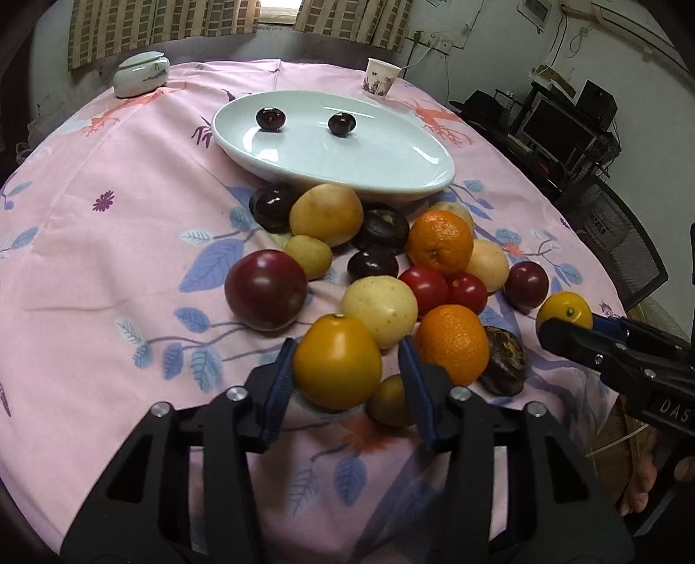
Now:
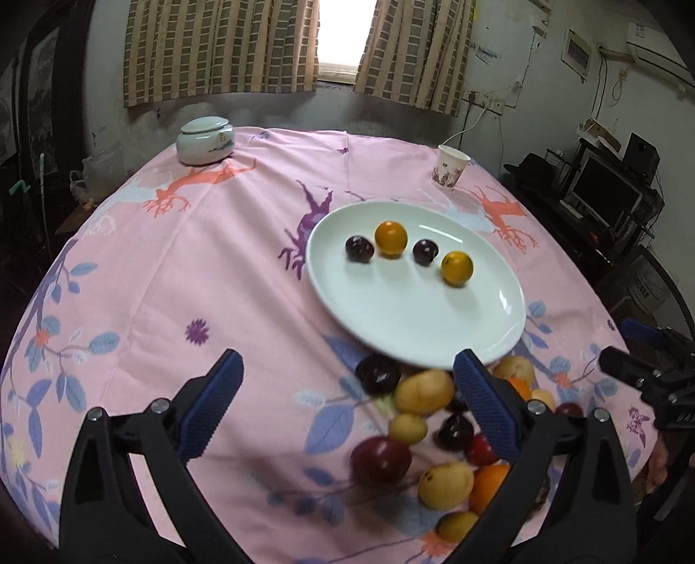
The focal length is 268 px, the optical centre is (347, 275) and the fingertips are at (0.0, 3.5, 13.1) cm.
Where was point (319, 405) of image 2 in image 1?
[206, 242]
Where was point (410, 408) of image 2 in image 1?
[306, 229]
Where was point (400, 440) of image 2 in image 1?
[290, 258]
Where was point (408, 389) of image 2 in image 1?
[302, 202]
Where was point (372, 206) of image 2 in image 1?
[288, 93]
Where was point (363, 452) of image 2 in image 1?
[238, 269]
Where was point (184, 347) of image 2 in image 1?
[89, 216]
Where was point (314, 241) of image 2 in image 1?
[224, 112]
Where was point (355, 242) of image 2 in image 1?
[266, 111]
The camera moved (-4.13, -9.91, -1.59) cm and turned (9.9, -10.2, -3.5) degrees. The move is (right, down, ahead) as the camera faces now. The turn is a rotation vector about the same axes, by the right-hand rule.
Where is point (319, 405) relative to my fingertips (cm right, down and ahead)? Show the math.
Same point in image 1: (206, 242)
Lens distortion: too large to triangulate
Estimated depth ≈ 18.9 cm
Right of the camera ≈ -2.2 cm
Down from the camera ≈ 10.1 cm
From the fingertips = (right, down, depth) - fingertips = (-2.2, 10.1, 18.9) - (0.0, 3.5, 13.1) = (-2.2, 6.6, 5.8) cm
Is that point where the fingertips would close? no
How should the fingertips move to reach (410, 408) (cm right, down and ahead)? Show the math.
Same point in image 1: (306, 229)
Lens distortion: too large to triangulate
Estimated depth ≈ 17.2 cm
Right of the camera ≈ 4.5 cm
Down from the camera ≈ 9.6 cm
From the fingertips = (right, down, depth) - fingertips = (4.5, 9.6, 17.2) - (0.0, 3.5, 13.1) = (4.5, 6.1, 4.1) cm
Is that point where the fingertips would close? no
